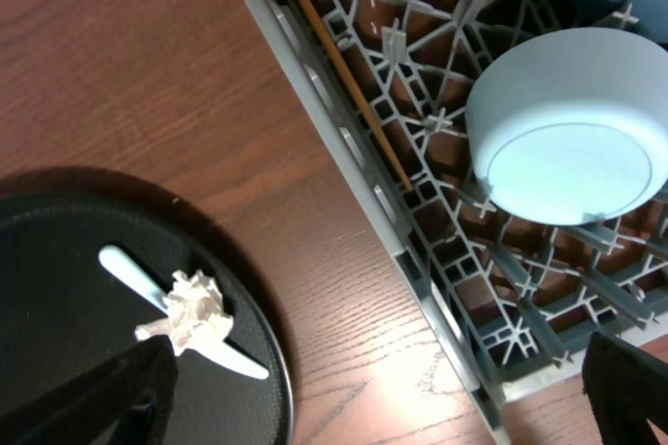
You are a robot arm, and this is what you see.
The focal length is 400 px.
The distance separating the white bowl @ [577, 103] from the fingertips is 6 inches.
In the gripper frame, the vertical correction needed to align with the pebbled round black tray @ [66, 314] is 6 inches down.
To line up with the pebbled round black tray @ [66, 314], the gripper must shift left.
